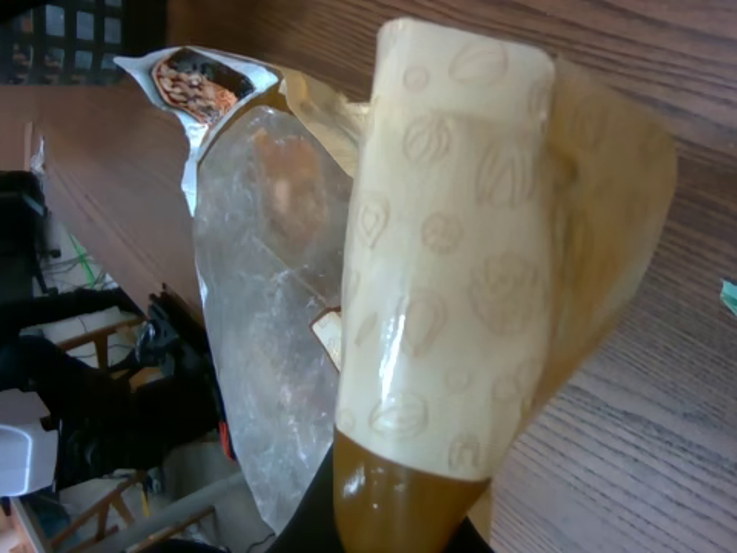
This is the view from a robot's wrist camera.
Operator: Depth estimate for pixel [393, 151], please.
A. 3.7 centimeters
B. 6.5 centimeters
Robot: B.
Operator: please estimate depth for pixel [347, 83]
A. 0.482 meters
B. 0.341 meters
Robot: B.
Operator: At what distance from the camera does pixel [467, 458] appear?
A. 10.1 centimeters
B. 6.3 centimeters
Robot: B.
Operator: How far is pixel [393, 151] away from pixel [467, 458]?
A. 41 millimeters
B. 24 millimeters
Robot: A.
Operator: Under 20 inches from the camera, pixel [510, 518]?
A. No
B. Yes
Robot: B.
